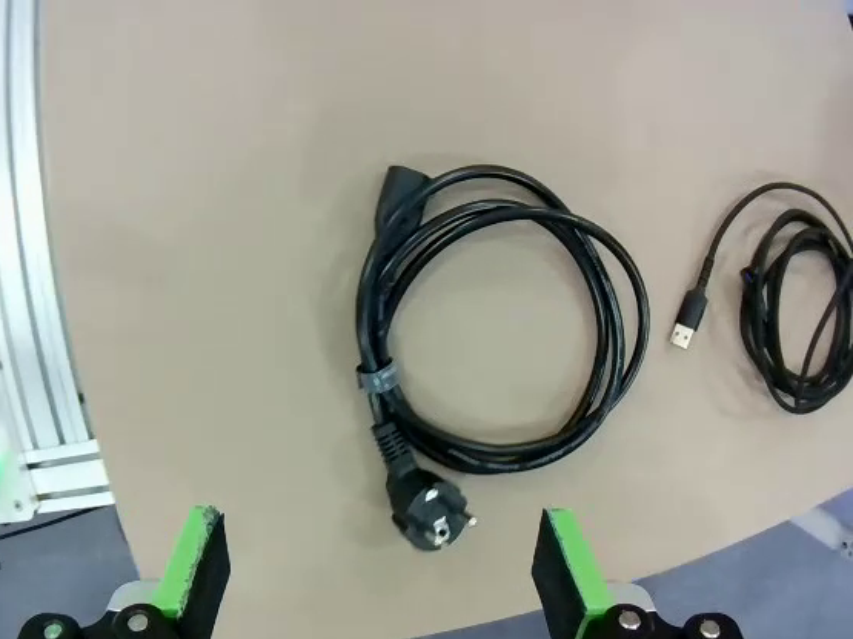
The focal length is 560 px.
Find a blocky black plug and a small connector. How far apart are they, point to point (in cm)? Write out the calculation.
Blocky black plug: at (431, 515), depth ≈ 26.1 cm
Small connector: at (693, 303), depth ≈ 27.8 cm
Offset across the image ≈ 19.1 cm
Depth offset = 27.8 − 26.1 = 1.7 cm
Total distance = √(offset across the image² + depth offset²) = √(19.1² + 1.7²) = 19.2 cm
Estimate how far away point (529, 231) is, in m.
0.276
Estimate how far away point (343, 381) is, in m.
0.286
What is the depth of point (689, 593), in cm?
137.4
